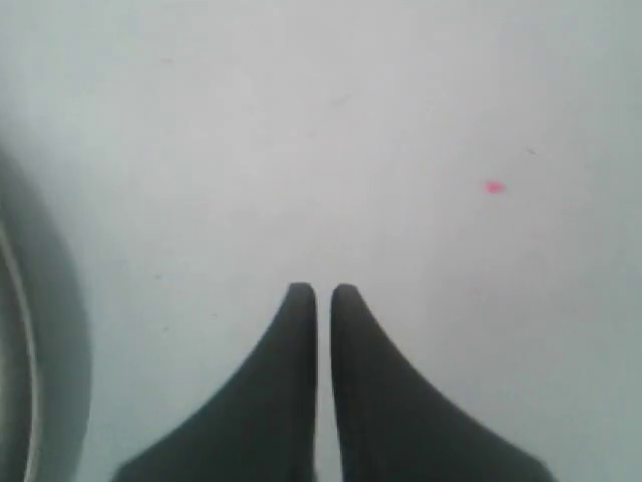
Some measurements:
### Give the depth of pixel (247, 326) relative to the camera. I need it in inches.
8.1 in

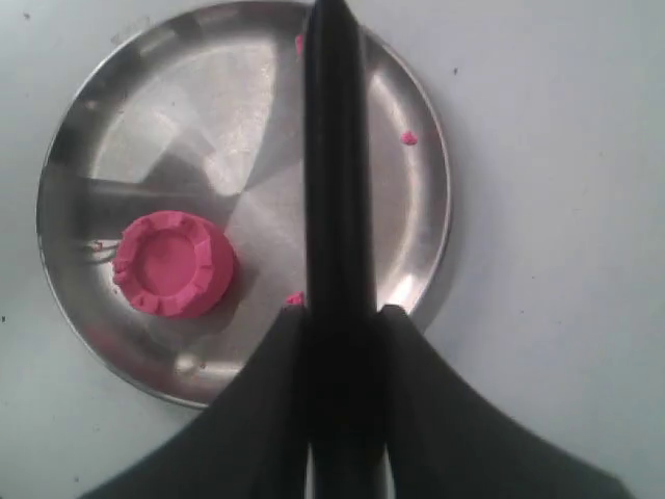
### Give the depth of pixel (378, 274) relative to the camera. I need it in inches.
12.4 in

